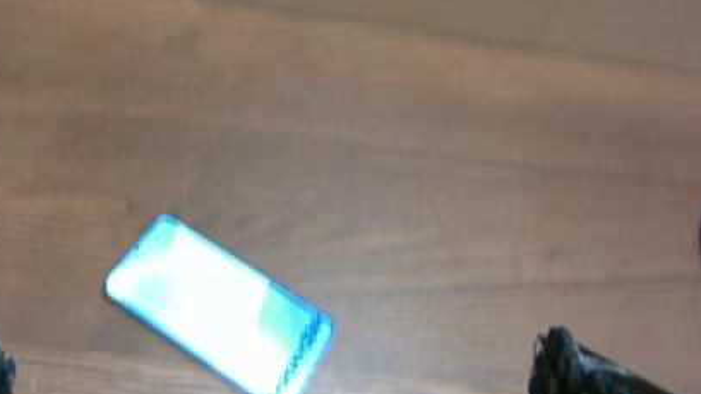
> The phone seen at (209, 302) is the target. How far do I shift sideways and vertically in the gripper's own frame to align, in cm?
It's 4.8 centimetres to the left and 19.1 centimetres down in the gripper's frame.
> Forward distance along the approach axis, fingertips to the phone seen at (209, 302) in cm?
Around 24.6 centimetres forward.
